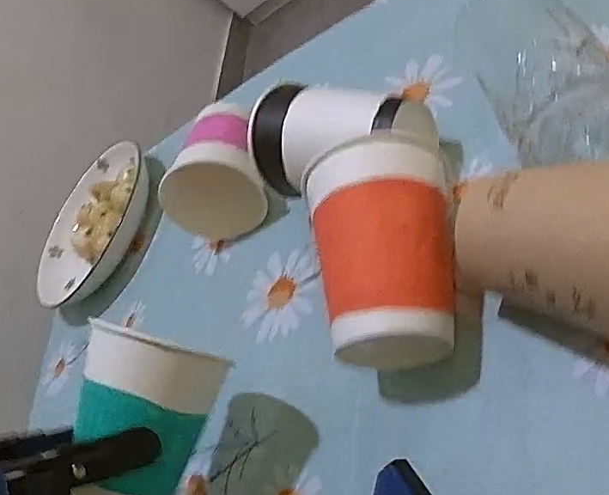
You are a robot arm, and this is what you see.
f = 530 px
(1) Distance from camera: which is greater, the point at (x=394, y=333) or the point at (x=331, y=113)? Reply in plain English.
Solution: My answer is the point at (x=331, y=113).
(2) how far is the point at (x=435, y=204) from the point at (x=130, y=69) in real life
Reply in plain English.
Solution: Just about 1147 millimeters.
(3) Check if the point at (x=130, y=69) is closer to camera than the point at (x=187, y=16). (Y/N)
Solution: Y
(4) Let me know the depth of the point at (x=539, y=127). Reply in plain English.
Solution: About 192 millimeters from the camera.
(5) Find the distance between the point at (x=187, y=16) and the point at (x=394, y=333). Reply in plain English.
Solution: Around 1484 millimeters, point to point.
